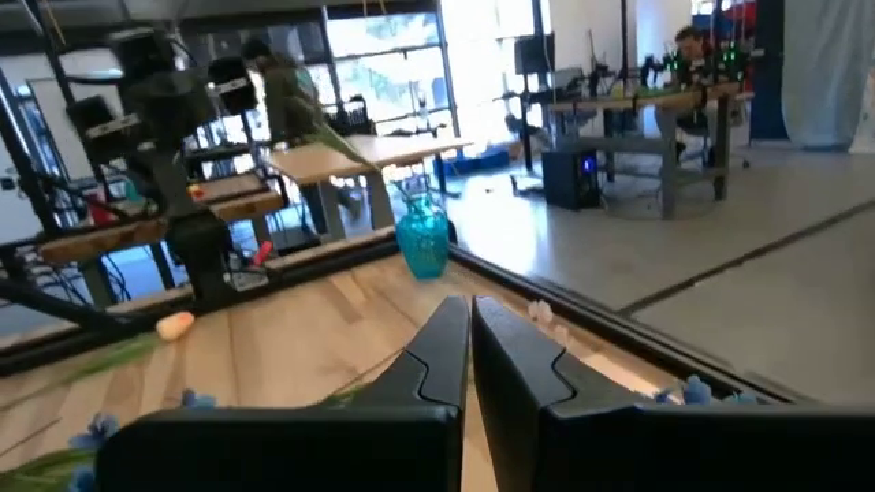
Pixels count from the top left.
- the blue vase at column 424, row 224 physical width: 7.5 centimetres
